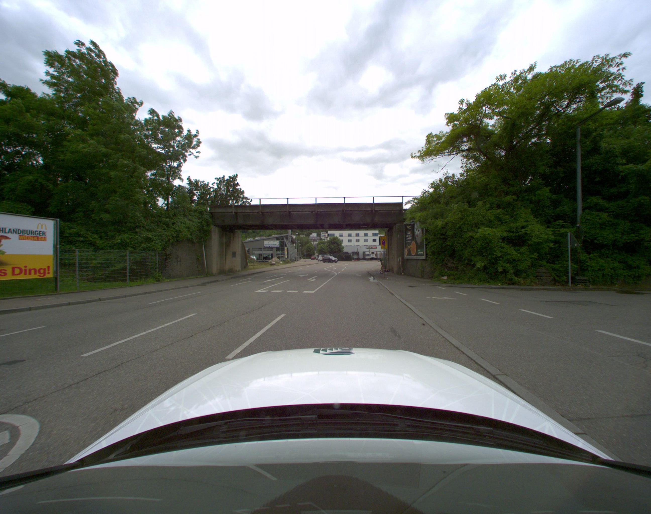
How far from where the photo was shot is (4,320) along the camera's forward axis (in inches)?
267

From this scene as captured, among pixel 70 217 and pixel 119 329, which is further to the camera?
pixel 70 217

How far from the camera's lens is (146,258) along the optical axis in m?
16.0

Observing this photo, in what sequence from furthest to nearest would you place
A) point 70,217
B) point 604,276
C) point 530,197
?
point 70,217, point 530,197, point 604,276

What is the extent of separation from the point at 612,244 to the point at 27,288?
28.1 m

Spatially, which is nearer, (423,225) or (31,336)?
(31,336)

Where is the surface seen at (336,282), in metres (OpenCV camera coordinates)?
(0.44, 1.67, 15.30)

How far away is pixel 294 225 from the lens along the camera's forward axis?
2381 centimetres

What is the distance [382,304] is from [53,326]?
8.75 m

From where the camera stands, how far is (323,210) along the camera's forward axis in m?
20.8

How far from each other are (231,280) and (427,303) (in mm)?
15742

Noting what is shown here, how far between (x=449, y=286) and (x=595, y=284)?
22.1 feet

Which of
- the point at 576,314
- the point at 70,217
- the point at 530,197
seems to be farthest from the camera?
the point at 70,217

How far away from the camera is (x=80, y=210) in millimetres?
16358

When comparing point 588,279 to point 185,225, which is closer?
point 588,279

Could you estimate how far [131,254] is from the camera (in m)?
15.9

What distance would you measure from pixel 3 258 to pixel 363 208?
66.0 ft

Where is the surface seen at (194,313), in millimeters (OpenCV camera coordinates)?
(-3979, 1664, 7128)

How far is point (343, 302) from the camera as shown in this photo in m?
8.53

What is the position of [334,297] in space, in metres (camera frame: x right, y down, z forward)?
(0.16, 1.62, 9.58)

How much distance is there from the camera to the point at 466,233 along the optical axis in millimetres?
13122

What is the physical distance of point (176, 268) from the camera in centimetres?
1793

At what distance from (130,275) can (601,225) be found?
86.4 feet
